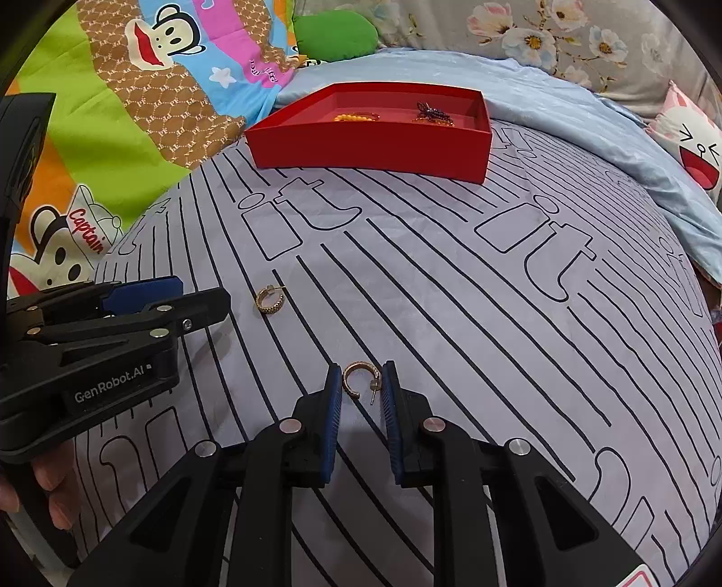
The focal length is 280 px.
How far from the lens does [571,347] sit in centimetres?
12.2

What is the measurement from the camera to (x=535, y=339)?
0.13 metres

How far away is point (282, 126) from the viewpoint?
21.8 centimetres

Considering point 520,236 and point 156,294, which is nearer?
point 156,294

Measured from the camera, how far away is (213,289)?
12.8 cm

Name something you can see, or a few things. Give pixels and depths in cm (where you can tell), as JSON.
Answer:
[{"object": "small gold hoop earring", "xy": [359, 382]}, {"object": "grey striped bedsheet", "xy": [451, 294], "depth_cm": 15.2}]

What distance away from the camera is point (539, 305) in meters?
0.14

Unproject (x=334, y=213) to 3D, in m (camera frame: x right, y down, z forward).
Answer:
(-0.021, -0.068, 0.203)

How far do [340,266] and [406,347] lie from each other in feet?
0.22

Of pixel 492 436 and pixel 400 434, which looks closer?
pixel 400 434

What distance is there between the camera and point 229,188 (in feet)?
0.83

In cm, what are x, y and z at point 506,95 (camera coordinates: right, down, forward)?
(25.9, -37.6, 34.8)

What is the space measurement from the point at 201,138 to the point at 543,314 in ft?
1.71

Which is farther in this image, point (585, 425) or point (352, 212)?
point (352, 212)

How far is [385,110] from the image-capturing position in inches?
14.21

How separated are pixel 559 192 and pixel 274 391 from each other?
0.955 ft

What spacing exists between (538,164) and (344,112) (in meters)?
0.30

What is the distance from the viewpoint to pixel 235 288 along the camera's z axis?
17.0 cm
